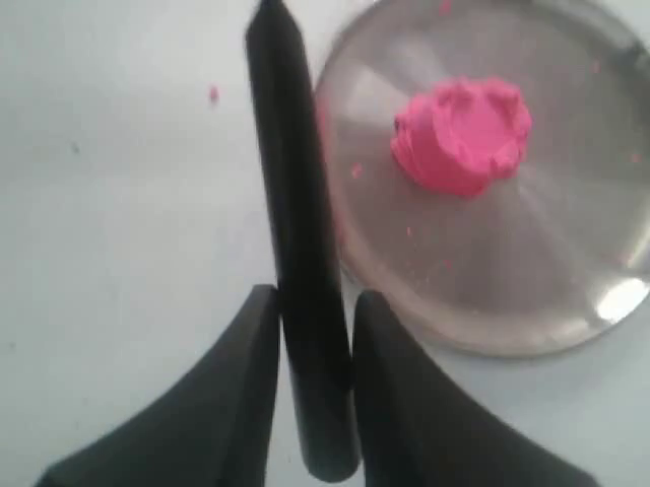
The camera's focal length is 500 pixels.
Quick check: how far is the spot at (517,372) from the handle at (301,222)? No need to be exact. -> 25 centimetres
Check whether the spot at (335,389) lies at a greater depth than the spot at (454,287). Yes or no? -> no
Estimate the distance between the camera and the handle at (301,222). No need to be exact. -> 12 centimetres
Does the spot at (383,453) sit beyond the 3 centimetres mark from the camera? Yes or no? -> yes
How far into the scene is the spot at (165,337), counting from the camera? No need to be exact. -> 28 centimetres
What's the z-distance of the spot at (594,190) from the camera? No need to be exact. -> 34 centimetres
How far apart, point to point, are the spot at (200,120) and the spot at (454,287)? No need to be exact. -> 19 centimetres
